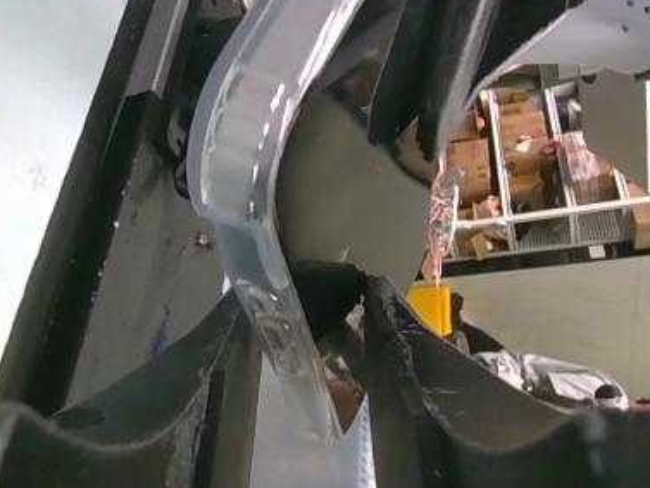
* **camera-nearest of the point at [616, 223] and the point at [354, 173]:** point at [354, 173]
* **distance camera to the point at [378, 356] (metres):** 0.11
* **the point at [509, 330] vs the point at [209, 378] depth delta (metres):** 4.91
* **the point at [509, 330] distance from the point at [616, 223] (metres):** 1.09
